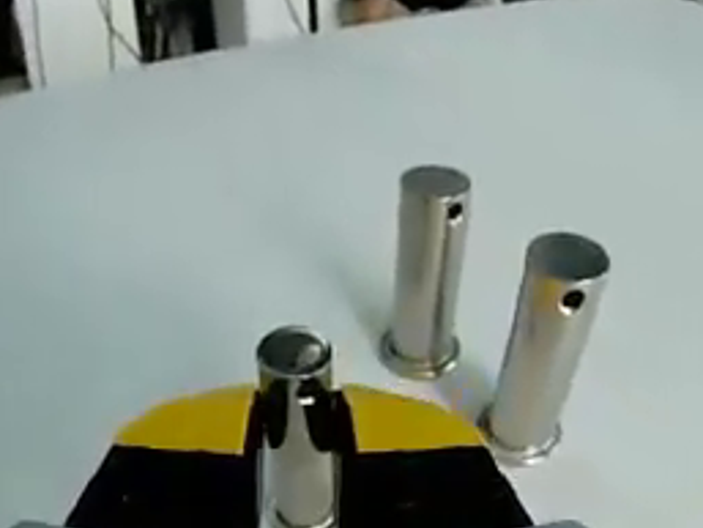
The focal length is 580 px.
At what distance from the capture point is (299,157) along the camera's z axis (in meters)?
0.311

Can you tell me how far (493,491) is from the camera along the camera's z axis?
3.06 inches

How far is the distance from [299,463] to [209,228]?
0.154 meters

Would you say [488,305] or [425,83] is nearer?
[488,305]

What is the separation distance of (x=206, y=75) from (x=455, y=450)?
1.344 ft

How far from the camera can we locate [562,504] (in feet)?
0.458

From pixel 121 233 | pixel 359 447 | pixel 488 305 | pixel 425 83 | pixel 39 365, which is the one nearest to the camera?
pixel 359 447

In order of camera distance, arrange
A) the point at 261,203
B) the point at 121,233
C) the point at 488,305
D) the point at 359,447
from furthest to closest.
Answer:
the point at 261,203 → the point at 121,233 → the point at 488,305 → the point at 359,447

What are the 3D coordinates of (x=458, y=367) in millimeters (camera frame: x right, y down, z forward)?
(35, 34, 185)

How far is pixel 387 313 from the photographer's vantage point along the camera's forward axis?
8.14 inches

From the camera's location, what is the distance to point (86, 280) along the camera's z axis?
0.706 feet

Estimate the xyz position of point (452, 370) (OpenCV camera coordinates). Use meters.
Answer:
(0.033, 0.035, 0.183)

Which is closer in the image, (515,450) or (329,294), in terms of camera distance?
(515,450)

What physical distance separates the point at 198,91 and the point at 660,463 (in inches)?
14.91

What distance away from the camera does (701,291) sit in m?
0.207

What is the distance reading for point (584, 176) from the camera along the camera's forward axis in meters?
0.289

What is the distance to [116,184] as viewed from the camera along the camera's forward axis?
28.2 cm

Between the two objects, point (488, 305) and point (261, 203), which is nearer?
point (488, 305)

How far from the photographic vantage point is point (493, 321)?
202 millimetres

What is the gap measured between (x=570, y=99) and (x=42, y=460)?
0.385m

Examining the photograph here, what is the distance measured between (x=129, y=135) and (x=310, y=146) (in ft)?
0.383

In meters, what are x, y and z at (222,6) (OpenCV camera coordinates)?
(-0.455, -0.921, 1.905)

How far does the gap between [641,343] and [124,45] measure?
1916 mm
